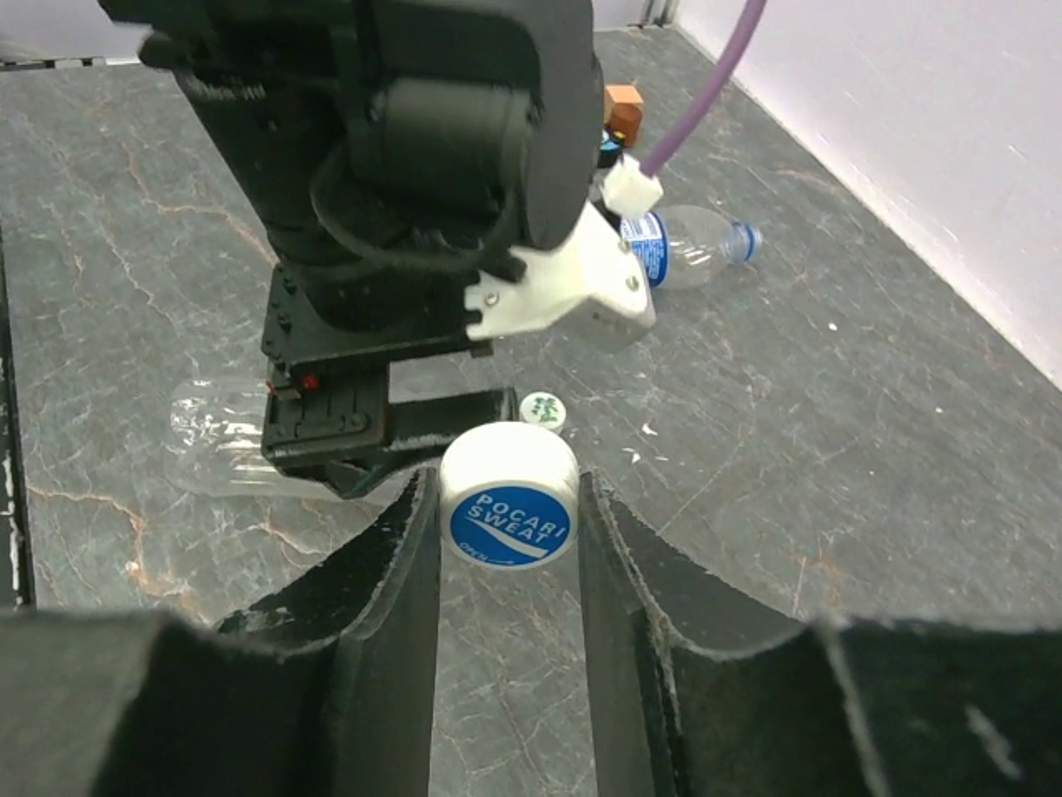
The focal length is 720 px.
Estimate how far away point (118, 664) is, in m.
0.03
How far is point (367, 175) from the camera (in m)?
0.20
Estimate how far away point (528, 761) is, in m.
0.06
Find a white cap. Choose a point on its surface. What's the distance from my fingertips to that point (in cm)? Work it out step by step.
Where the fingertips would meet: at (513, 481), depth ≈ 15.0 cm
White cap: at (506, 464), depth ≈ 13.8 cm
Ahead = object depth − fingertip depth = 13.8 − 15.0 = -1.2 cm
Right of the fingertips ≈ -0.1 cm
Down from the fingertips ≈ -0.5 cm
Total distance = √(ahead² + right² + down²) = √((-1.2)² + (-0.1)² + (-0.5)²) = 1.3 cm
